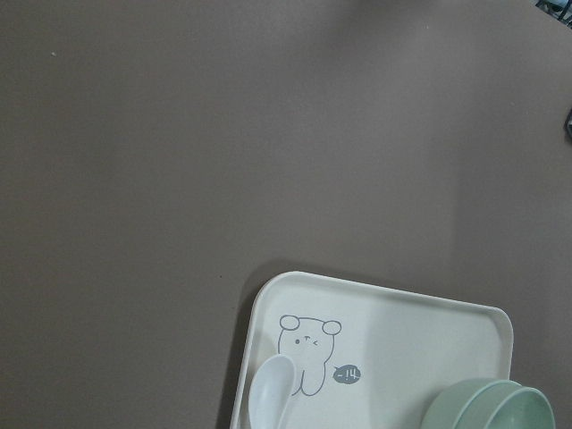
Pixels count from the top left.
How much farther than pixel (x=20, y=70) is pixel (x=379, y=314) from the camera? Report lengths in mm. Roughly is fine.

120

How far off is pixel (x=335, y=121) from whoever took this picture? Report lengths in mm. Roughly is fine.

364

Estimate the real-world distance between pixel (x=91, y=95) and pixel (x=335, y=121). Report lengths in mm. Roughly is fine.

194

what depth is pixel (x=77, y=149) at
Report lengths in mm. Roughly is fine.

270

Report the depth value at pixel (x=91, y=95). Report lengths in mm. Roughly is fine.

275

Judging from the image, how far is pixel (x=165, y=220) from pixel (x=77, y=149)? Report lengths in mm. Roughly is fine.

73

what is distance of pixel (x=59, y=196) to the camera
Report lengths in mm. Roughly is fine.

264

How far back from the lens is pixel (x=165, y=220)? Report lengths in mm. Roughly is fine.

294

